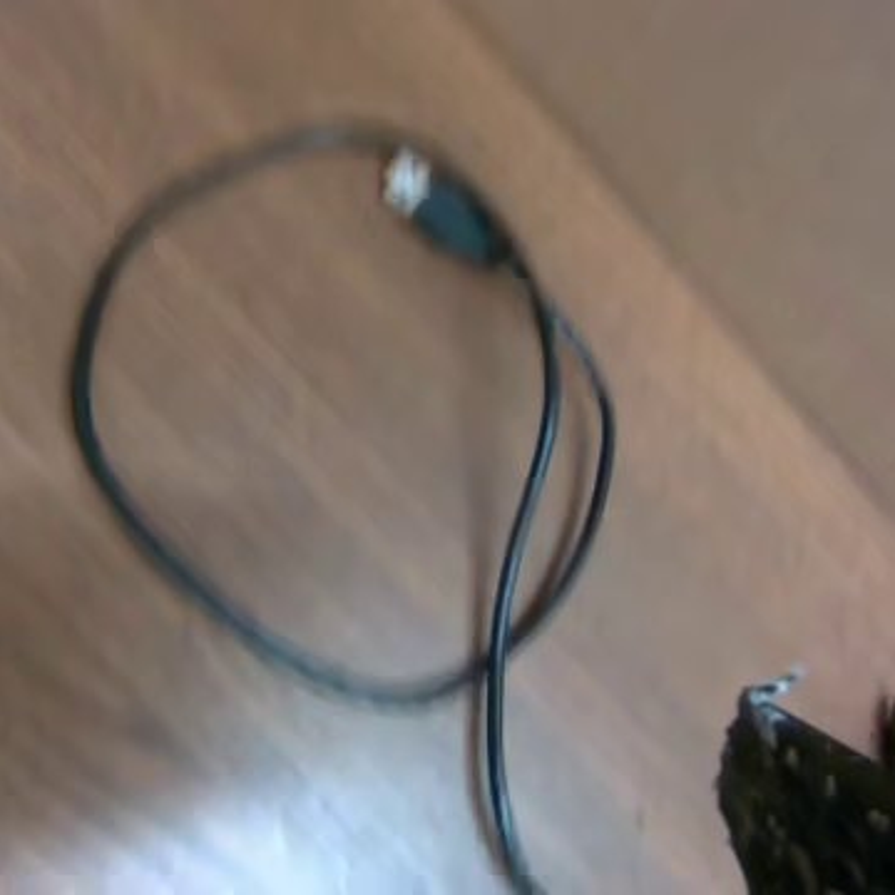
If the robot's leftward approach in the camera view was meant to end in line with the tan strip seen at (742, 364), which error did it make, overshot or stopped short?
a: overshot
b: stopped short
a

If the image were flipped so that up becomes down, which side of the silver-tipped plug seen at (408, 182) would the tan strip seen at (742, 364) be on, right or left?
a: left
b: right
b

